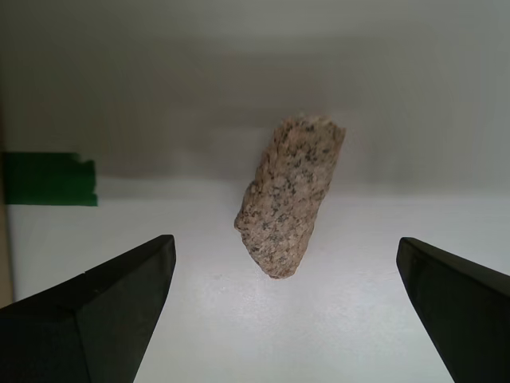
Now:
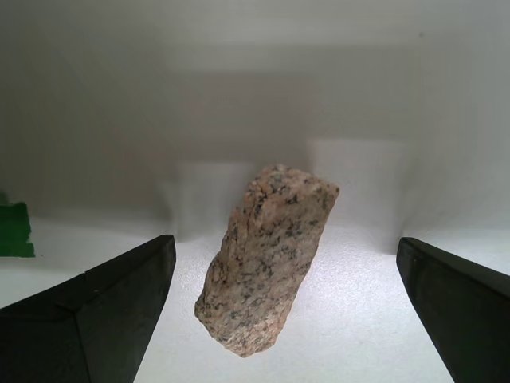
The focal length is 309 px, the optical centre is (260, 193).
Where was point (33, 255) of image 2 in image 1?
[96, 204]
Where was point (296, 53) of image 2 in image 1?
[308, 37]
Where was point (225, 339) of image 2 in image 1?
[257, 249]
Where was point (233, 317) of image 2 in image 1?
[264, 229]
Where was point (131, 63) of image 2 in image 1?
[183, 47]
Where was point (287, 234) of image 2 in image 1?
[306, 158]
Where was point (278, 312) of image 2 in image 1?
[298, 235]
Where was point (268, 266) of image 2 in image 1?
[292, 185]
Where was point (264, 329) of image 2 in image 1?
[287, 250]
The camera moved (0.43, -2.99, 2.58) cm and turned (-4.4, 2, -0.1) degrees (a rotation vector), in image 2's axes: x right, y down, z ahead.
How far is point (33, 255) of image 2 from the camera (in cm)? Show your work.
Same point in image 1: (96, 204)
Lens distortion: small
Corrected for the turn = (96, 204) rotated by (4.4, -2, 0.1) degrees = (82, 180)
Shift in y = 180 − 255 = -75 px
Pixels from centre = 180 − 193 = -13 px
Depth = (focal length × move down − pixels from centre × move ahead) ÷ shift = (309 × (-2.99) − (-13) × 2.58) ÷ (-75) = (-923.91 − (-33.54)) ÷ (-75) = -890.37 ÷ (-75) = 11.9 cm
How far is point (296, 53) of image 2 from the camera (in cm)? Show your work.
Same point in image 1: (308, 37)
Lens distortion: small
Corrected for the turn = (308, 37) rotated by (4.4, -2, 0.1) degrees = (299, 7)
Shift in y = 7 − 53 = -46 px
Pixels from centre = 7 − 193 = -186 px
Depth = (focal length × move down − pixels from centre × move ahead) ÷ shift = (309 × (-2.99) − (-186) × 2.58) ÷ (-46) = (-923.91 − (-479.88)) ÷ (-46) = -444.03 ÷ (-46) = 9.7 cm
